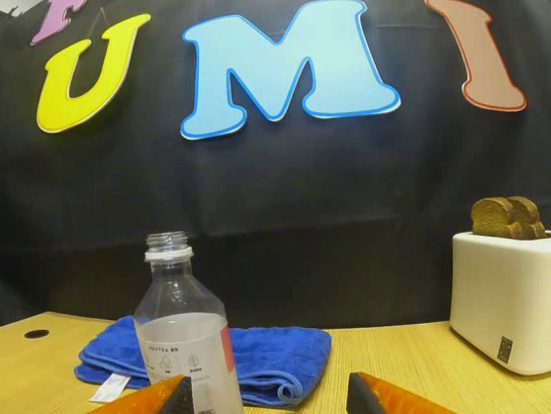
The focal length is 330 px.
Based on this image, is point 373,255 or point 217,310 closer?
point 217,310

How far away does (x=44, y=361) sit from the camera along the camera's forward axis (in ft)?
1.09

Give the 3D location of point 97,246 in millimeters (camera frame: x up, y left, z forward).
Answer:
(-77, 347, 543)

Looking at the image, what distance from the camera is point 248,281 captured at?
19.12 inches

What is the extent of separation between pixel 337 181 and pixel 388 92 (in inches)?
7.12

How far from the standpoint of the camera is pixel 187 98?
19.91 inches

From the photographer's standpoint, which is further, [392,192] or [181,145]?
[181,145]

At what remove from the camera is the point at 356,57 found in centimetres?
44.9

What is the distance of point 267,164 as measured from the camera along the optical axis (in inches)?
18.68

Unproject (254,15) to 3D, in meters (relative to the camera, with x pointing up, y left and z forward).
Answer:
(0.413, 0.037, 0.493)

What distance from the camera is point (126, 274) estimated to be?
1.752 feet

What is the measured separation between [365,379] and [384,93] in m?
0.45

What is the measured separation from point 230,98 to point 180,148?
124mm

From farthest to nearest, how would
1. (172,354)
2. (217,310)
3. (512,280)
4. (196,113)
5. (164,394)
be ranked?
1. (196,113)
2. (512,280)
3. (217,310)
4. (172,354)
5. (164,394)

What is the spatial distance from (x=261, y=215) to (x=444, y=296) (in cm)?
32.2

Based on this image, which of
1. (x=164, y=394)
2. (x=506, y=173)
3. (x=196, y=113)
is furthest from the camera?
(x=196, y=113)

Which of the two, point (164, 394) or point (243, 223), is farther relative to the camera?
point (243, 223)

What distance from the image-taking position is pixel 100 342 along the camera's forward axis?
36.1cm

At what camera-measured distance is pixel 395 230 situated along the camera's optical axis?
0.44m

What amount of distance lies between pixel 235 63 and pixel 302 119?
0.556ft

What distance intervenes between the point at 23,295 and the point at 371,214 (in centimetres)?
84.7

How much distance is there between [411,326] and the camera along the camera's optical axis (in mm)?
433

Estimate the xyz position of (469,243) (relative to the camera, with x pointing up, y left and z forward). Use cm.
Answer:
(-4.4, -24.6, 34.5)
